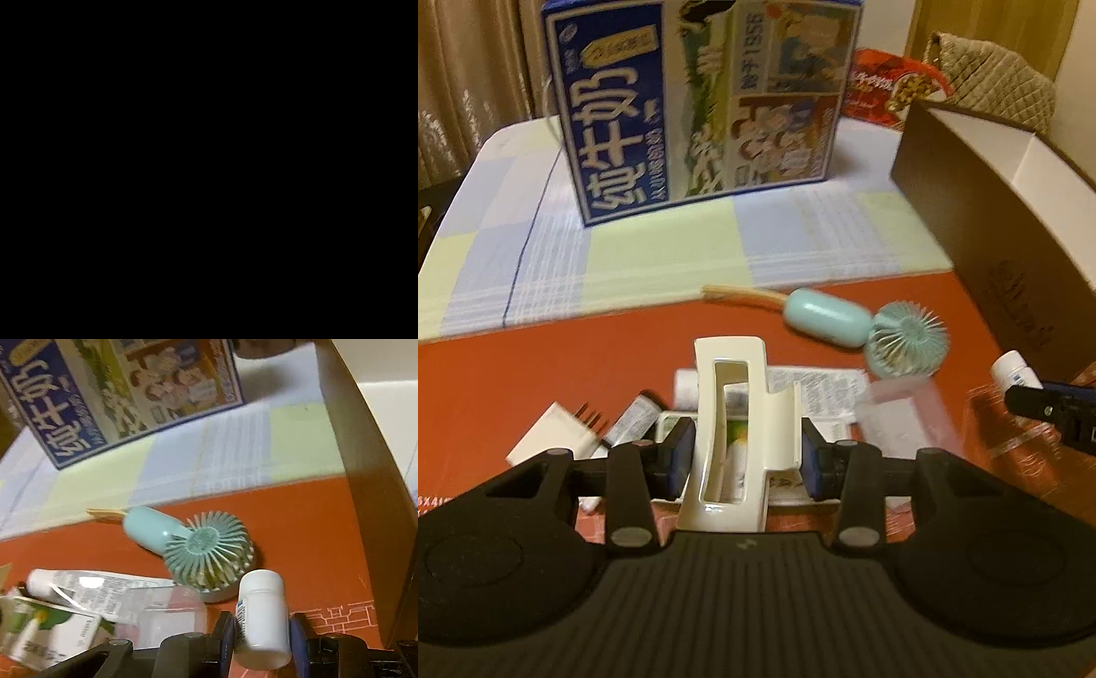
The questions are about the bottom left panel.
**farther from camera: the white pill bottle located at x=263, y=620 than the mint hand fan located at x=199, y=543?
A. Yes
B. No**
B. No

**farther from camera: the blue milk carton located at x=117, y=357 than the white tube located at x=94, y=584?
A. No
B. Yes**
B. Yes

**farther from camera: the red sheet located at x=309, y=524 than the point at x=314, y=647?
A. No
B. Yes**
B. Yes

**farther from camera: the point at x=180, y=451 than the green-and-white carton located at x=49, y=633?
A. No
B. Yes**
B. Yes

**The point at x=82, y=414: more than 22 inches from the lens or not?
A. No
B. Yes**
A. No

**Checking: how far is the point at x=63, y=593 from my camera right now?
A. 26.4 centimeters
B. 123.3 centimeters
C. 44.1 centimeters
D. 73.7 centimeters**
A. 26.4 centimeters

